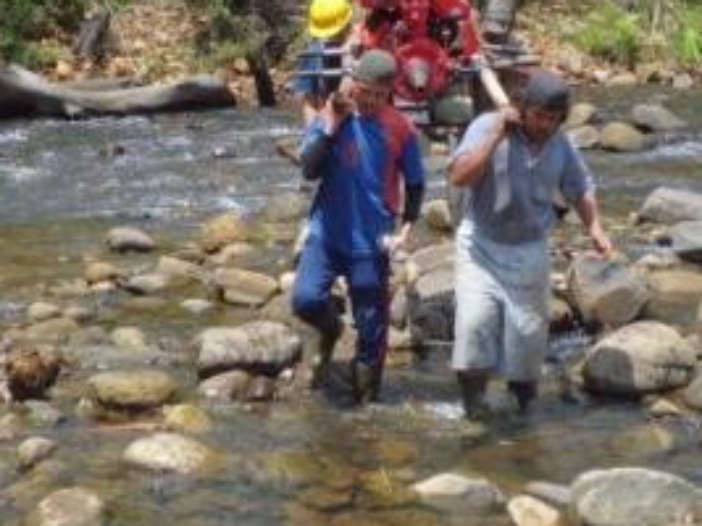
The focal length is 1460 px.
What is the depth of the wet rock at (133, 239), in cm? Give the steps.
Endpoints: (104, 240), (155, 241)
Actual size ≈ 32.3 cm
Size in pixels = √((155 − 104)² + (241 − 240)²) = 51 px
Depth = focal length × actual size ÷ size in pixels = 1460 × 32.3 ÷ 51 = 924.7 cm
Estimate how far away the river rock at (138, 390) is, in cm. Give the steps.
Endpoints: (88, 390), (177, 390)
Actual size ≈ 37.8 cm
Size in pixels = 177 − 88 = 89 px
Depth = focal length × actual size ÷ size in pixels = 1460 × 37.8 ÷ 89 = 620.1 cm
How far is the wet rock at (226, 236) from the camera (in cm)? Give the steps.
Endpoints: (198, 242), (247, 221)
Actual size ≈ 34.0 cm
Size in pixels = √((247 − 198)² + (242 − 221)²) = 53 px
Depth = focal length × actual size ÷ size in pixels = 1460 × 34.0 ÷ 53 = 936.6 cm
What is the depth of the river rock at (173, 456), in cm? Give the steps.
Endpoints: (124, 449), (213, 458)
Actual size ≈ 34.4 cm
Size in pixels = √((213 − 124)² + (458 − 449)²) = 89 px
Depth = focal length × actual size ÷ size in pixels = 1460 × 34.4 ÷ 89 = 564.3 cm
